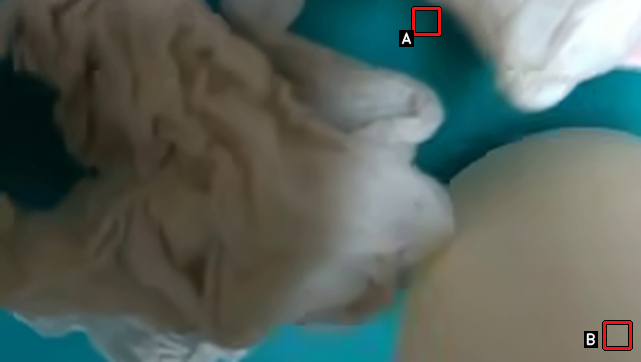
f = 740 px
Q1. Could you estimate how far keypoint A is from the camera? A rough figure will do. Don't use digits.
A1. Twelve centimetres

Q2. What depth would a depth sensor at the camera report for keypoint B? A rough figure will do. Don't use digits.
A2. Seven centimetres

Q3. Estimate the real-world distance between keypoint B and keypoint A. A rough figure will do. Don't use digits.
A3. Seven centimetres

